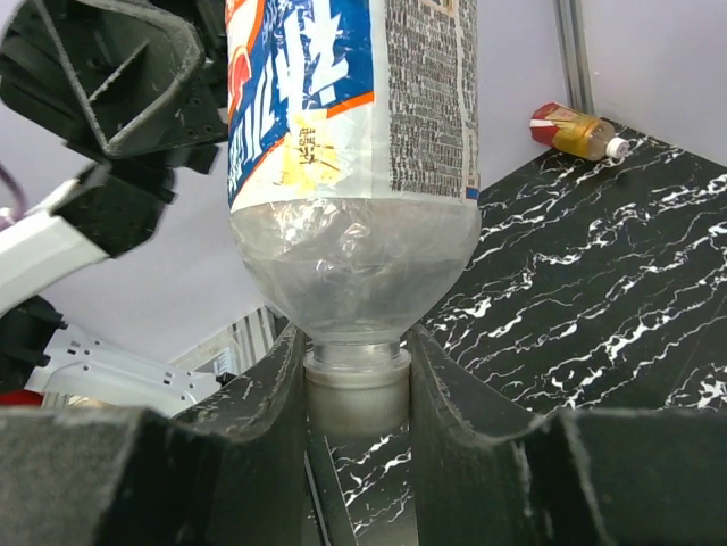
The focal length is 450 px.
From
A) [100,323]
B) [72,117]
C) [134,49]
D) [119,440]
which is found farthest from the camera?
[100,323]

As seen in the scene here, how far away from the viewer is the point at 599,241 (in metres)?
0.653

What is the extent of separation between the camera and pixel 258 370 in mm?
101

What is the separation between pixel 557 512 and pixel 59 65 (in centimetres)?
33.3

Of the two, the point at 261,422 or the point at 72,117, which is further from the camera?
the point at 72,117

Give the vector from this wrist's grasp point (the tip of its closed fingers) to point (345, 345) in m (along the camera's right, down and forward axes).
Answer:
(-0.004, -0.002, -0.035)

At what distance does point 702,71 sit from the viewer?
591 mm

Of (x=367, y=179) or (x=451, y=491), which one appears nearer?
(x=451, y=491)

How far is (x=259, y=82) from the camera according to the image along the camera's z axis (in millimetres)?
102

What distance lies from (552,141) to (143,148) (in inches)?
30.11

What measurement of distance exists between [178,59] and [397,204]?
0.116 m

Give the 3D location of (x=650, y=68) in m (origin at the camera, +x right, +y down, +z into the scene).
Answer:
(0.427, -0.316, 0.665)

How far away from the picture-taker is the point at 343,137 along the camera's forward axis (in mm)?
95

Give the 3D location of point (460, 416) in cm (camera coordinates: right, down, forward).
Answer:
(1.5, 2.3, 7.4)

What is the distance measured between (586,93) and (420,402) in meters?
0.894

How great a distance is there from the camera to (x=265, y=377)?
9.7 centimetres

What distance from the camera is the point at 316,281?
0.101m

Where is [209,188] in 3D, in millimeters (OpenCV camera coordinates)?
(-260, -147, 730)

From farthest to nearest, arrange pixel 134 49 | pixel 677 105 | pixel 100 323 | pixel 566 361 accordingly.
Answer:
pixel 100 323 > pixel 677 105 > pixel 566 361 > pixel 134 49

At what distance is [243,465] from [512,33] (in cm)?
83.7

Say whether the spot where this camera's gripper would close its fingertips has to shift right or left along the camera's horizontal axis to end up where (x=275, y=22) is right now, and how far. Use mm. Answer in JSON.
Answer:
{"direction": "left", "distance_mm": 19}

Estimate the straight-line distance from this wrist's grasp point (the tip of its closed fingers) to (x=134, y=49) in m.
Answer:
0.149

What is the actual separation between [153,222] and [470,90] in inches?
11.34

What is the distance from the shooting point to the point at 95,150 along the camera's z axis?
304 mm

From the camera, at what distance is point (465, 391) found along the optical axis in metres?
0.088

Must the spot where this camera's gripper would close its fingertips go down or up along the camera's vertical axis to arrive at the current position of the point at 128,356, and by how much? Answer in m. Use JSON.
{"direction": "down", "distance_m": 0.072}
